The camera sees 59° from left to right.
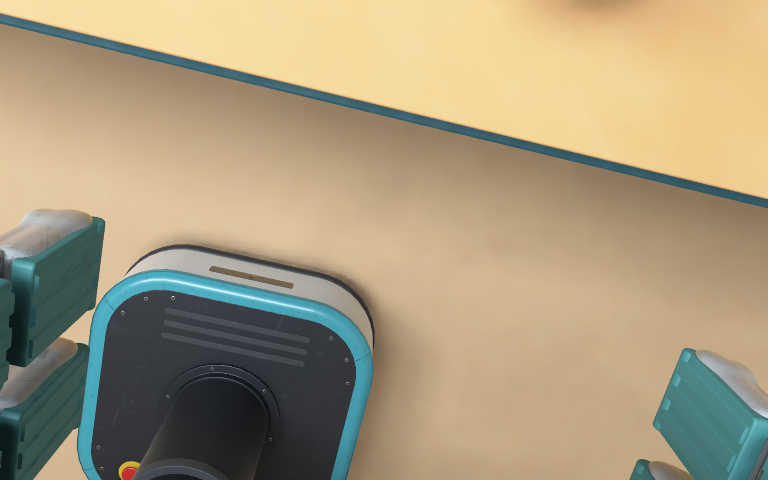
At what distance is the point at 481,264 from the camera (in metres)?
1.276

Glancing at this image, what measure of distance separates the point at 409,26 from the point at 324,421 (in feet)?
2.858

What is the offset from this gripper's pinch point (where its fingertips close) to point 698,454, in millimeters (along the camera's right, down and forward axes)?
(61, 10, -16)

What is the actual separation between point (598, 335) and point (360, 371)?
19.59 inches

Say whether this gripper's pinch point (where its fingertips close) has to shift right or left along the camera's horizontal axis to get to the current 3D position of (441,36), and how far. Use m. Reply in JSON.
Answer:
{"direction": "right", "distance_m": 0.035}

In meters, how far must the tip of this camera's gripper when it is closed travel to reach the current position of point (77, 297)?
0.062

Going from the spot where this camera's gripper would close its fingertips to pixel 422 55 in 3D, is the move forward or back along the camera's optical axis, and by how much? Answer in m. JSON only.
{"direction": "forward", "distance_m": 0.259}

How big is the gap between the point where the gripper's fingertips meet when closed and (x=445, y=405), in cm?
126.5

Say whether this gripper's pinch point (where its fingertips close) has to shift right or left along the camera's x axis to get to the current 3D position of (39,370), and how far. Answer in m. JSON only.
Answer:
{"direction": "left", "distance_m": 0.063}

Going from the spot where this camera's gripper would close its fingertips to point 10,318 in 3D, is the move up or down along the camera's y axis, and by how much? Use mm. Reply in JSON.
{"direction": "up", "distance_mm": 18}

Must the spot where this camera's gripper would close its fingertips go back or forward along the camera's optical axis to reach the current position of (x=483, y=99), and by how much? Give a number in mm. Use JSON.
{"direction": "forward", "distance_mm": 267}

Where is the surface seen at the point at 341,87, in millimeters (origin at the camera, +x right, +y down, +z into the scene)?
(-26, -92, 410)

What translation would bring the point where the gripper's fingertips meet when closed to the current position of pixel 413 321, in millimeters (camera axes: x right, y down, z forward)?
(58, 126, 1165)

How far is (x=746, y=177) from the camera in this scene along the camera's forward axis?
428 mm

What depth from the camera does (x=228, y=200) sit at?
1.235m

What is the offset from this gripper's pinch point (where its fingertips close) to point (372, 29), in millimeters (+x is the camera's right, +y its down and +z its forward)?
(-5, -154, 254)

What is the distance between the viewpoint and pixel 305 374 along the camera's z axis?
1.121m

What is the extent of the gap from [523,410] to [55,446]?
4.334 feet

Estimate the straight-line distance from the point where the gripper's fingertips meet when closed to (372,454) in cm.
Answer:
132.2

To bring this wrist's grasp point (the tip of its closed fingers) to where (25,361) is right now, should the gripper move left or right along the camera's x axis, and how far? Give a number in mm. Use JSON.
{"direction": "left", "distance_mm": 58}
